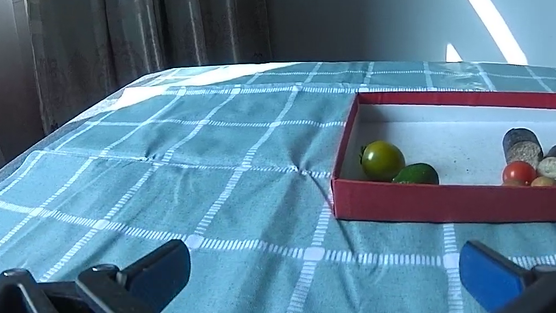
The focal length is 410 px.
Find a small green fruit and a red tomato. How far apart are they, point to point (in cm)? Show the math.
Small green fruit: at (417, 174), depth ≈ 28.7 cm
Red tomato: at (518, 173), depth ≈ 29.4 cm
Offset in the image plane ≈ 8.5 cm
Depth offset = 29.4 - 28.7 = 0.7 cm
Distance = sqrt(offset in the image plane^2 + depth offset^2) = sqrt(8.5^2 + 0.7^2) = 8.5 cm
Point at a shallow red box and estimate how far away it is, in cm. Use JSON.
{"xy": [513, 206], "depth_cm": 26.1}
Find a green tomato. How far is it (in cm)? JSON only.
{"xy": [383, 159], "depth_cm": 30.6}
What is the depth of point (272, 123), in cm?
46.3
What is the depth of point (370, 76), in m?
0.61
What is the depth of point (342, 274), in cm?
24.5
